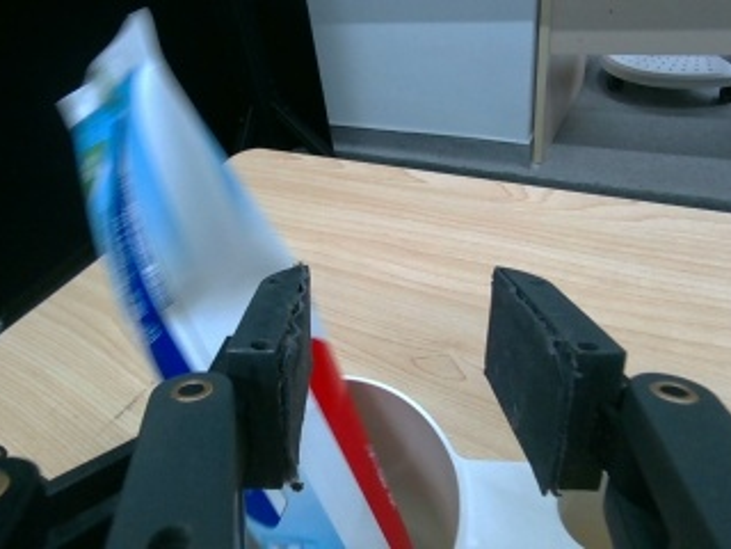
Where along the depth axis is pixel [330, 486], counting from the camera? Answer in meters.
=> About 0.129 m
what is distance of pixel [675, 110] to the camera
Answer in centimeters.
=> About 158.4 cm
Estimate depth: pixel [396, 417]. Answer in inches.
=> About 5.8 in
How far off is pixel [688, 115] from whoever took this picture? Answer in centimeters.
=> About 154.8 cm
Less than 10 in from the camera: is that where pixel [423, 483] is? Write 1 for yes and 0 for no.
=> 1
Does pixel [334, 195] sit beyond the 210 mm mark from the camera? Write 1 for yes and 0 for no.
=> 1
